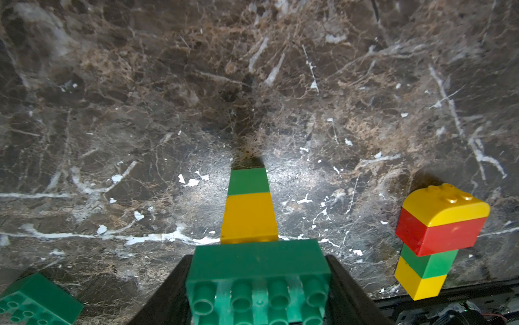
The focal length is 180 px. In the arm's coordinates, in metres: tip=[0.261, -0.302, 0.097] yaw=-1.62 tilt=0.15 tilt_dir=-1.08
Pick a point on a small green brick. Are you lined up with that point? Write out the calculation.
Small green brick: pixel (249, 181)
Spot straight below the gripper: (257, 265)
Offset right in the picture ≈ 0.001 m
Offset up in the picture ≈ 0.015 m
Picture right, in the arm's axes = (cos(yaw), sin(yaw)) = (cos(-1.62), sin(-1.62)) = (-0.049, -0.999)
Picture up, in the arm's axes = (-sin(yaw), cos(yaw)) = (0.999, -0.049)
Move = offset right × picture right + offset up × picture up = 0.001 × (-0.049, -0.999) + 0.015 × (0.999, -0.049) = (0.015, -0.002) m
Target = tip + move = (0.261, -0.302) + (0.015, -0.002) = (0.276, -0.304) m
Distance to move = √(0.015² + (-0.002)²) = 0.015 m
Lined up (within 0.02 m)? 0.015 < 0.02, so yes
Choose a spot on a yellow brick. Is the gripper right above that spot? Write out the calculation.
Yellow brick: pixel (249, 225)
Spot straight below the gripper: (257, 265)
Offset right in the picture ≈ -0.003 m
Offset up in the picture ≈ 0.012 m
Picture right, in the arm's axes = (cos(yaw), sin(yaw)) = (cos(-1.62), sin(-1.62)) = (-0.049, -0.999)
Picture up, in the arm's axes = (-sin(yaw), cos(yaw)) = (0.999, -0.049)
Move = offset right × picture right + offset up × picture up = -0.003 × (-0.049, -0.999) + 0.012 × (0.999, -0.049) = (0.012, 0.002) m
Target = tip + move = (0.261, -0.302) + (0.012, 0.002) = (0.273, -0.300) m
Distance to move = √(0.012² + 0.002²) = 0.012 m
Lined up (within 0.02 m)? 0.012 < 0.02, so yes
